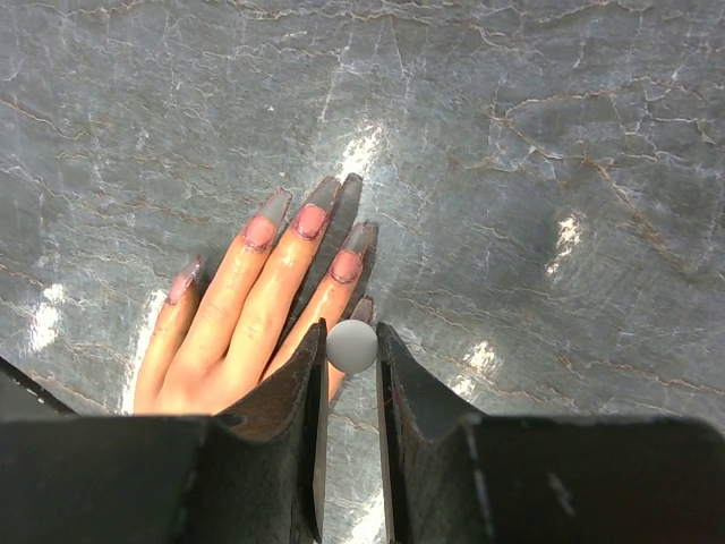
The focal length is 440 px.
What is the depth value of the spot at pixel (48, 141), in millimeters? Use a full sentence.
The camera is separated from the spot at pixel (48, 141) by 218 mm.
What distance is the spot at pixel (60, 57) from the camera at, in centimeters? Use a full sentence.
In camera coordinates, the spot at pixel (60, 57) has a depth of 20.2 cm.
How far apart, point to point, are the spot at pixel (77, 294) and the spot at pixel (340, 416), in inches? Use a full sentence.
The distance separating the spot at pixel (77, 294) and the spot at pixel (340, 416) is roughly 6.3 in.
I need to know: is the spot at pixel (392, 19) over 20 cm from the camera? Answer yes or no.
no
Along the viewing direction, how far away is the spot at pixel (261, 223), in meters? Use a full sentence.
The distance from the camera to the spot at pixel (261, 223) is 0.158 m.
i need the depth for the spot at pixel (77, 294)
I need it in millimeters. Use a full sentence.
Measured from the camera, the spot at pixel (77, 294) is 240 mm away.
